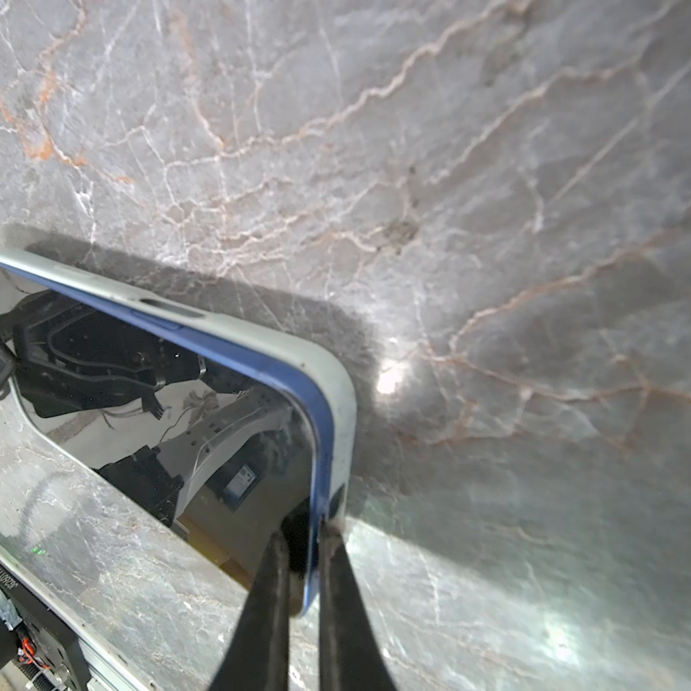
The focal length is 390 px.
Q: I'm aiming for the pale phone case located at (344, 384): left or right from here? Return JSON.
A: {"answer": "right"}
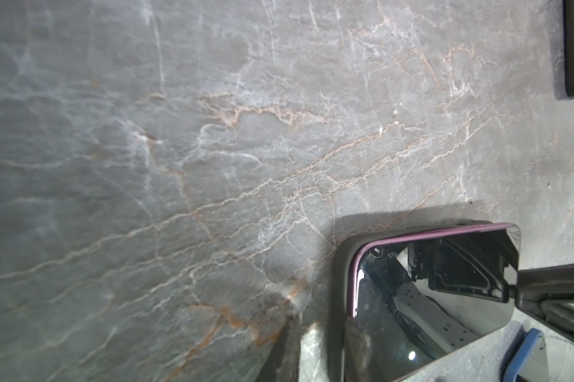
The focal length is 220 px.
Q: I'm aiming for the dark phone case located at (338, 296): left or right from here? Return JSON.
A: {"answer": "right"}
